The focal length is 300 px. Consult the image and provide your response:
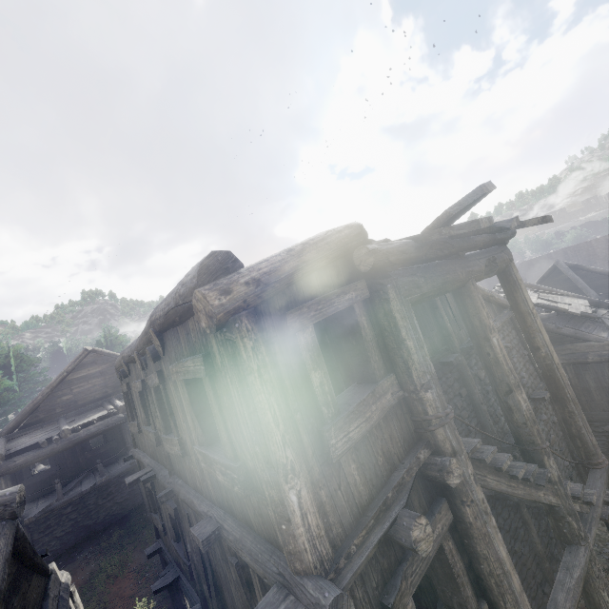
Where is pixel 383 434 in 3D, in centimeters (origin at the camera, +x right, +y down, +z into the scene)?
(91, 150, 352)

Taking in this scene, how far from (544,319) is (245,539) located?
27.2 metres

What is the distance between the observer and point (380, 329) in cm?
396

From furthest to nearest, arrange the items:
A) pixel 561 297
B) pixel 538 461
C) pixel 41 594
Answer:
pixel 561 297, pixel 41 594, pixel 538 461

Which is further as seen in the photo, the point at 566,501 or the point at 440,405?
the point at 566,501

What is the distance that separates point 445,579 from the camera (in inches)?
140

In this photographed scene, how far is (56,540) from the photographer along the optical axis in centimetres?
1399

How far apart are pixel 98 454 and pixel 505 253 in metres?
19.8

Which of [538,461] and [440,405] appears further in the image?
[538,461]

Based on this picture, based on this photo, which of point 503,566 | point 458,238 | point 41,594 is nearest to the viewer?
point 503,566

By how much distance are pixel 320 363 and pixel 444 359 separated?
588cm

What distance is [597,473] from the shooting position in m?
6.33

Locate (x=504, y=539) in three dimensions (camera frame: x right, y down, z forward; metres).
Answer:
(4.88, 5.71, 7.42)

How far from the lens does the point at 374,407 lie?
3432mm

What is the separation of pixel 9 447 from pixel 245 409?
55.5 feet

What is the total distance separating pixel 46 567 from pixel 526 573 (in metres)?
11.2

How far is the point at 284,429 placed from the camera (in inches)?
106

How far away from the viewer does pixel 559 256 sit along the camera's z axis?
49406 millimetres

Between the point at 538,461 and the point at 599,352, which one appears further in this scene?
the point at 599,352

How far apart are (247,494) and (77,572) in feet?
53.2

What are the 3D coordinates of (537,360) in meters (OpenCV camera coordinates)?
(5.17, 1.24, 6.76)

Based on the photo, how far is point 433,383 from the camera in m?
3.84

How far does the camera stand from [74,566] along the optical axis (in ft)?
42.8
